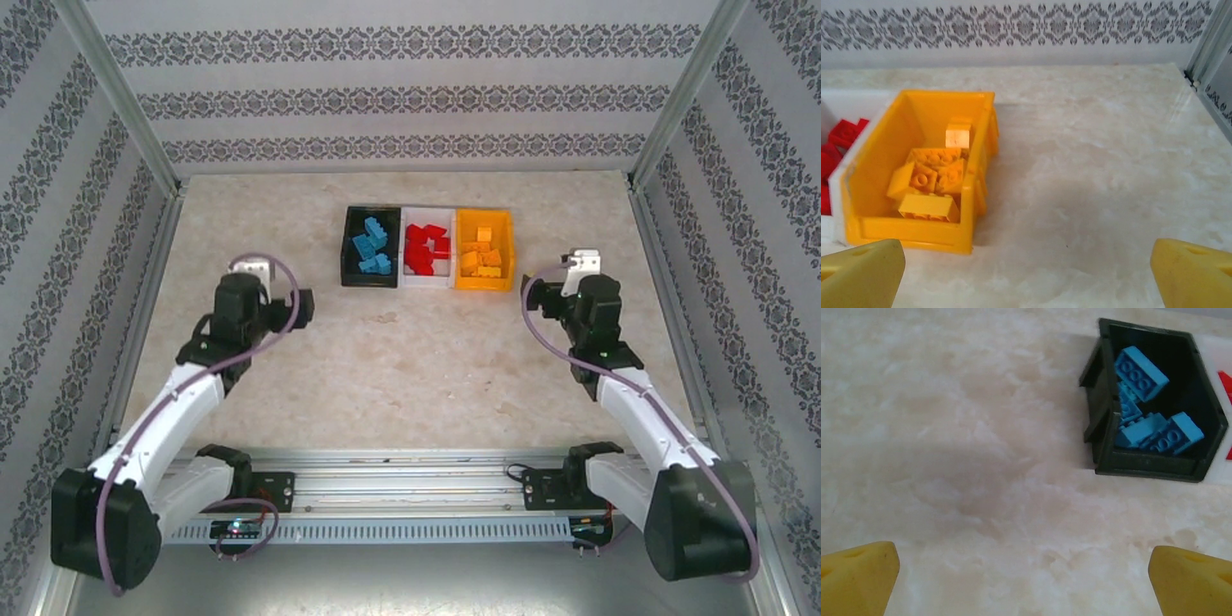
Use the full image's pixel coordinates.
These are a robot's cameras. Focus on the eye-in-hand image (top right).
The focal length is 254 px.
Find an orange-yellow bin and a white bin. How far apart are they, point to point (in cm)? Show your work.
Orange-yellow bin: at (878, 173), depth ≈ 26.6 cm
White bin: at (827, 221), depth ≈ 23.5 cm
Gap in the image plane ≈ 5.3 cm
Depth gap = 26.6 - 23.5 = 3.1 cm
Total distance = sqrt(gap in the image plane^2 + depth gap^2) = sqrt(5.3^2 + 3.1^2) = 6.1 cm
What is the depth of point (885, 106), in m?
0.297
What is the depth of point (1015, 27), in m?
0.455
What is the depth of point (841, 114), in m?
0.340
